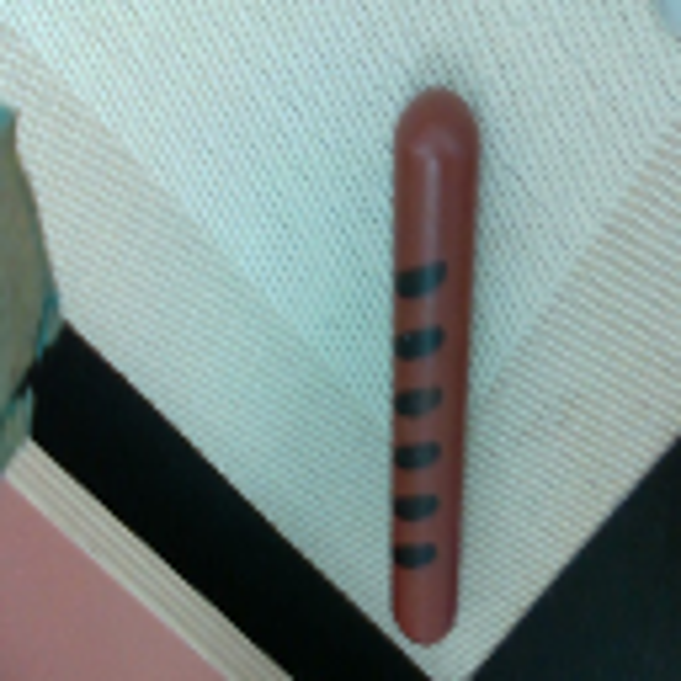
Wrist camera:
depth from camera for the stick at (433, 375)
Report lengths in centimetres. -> 15.2 cm
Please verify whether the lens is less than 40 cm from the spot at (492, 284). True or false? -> True
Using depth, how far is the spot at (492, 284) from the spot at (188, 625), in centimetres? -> 10.8 cm
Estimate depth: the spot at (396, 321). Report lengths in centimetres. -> 15.5 cm
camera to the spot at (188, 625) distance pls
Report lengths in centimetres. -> 18.1 cm
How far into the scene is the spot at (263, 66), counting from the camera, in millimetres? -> 150 mm
